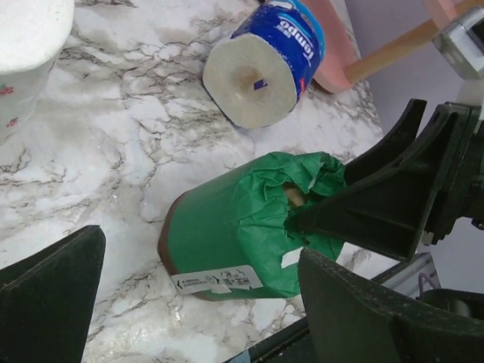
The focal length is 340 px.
Input: What is the projected distance from the fingertips to the green roll along the approach direction? No need to be exact.
Output: That'd be 0.06 m.
Input: Relative to the gripper, how far over to the left or right is the green roll? No need to be exact.
Output: 0.02 m right, approximately.
